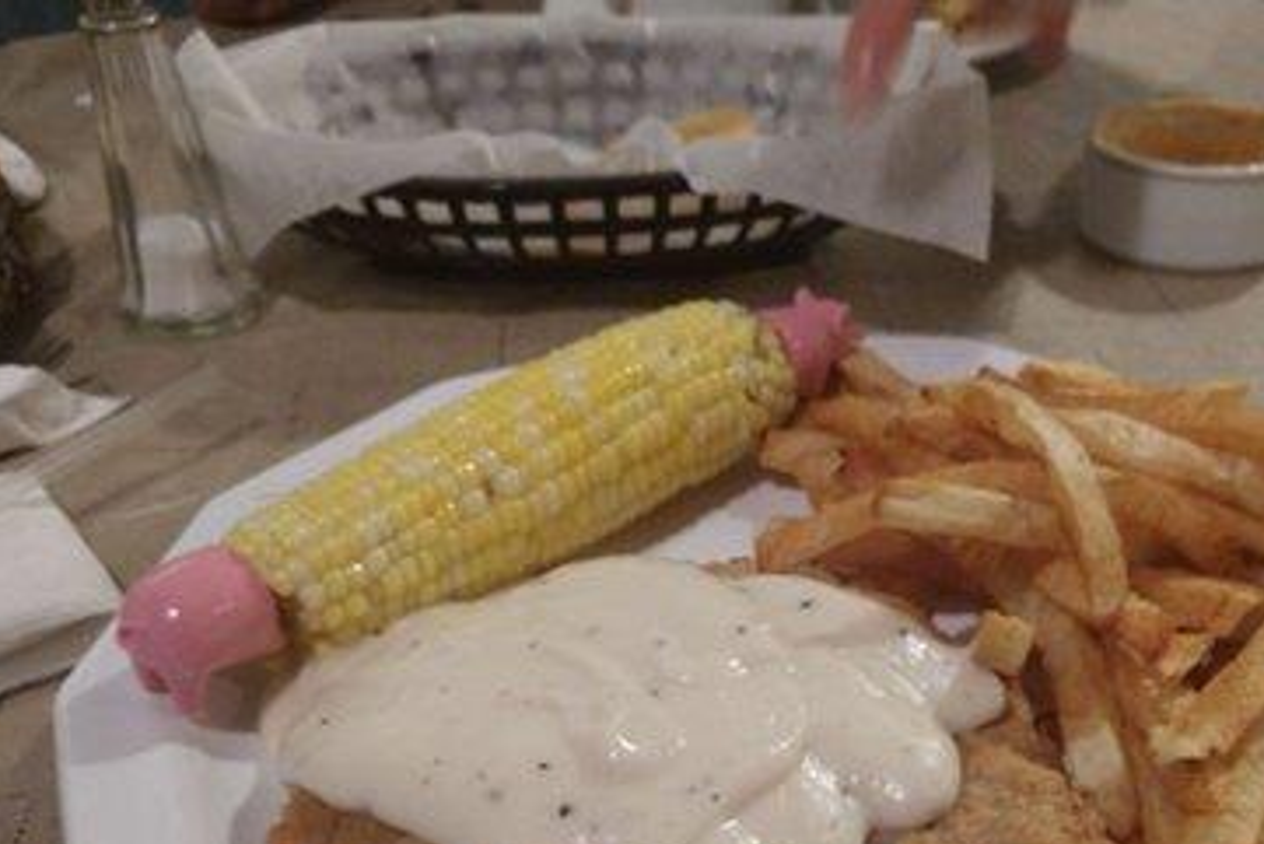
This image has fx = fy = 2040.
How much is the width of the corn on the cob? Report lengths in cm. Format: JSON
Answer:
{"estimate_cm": 4.4}
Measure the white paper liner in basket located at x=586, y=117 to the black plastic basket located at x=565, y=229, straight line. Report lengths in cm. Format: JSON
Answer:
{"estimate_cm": 9.2}
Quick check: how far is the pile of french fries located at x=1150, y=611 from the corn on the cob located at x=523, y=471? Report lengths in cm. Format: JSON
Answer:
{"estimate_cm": 15.3}
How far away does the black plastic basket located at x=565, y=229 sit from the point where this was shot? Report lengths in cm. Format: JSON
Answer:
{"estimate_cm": 61.9}
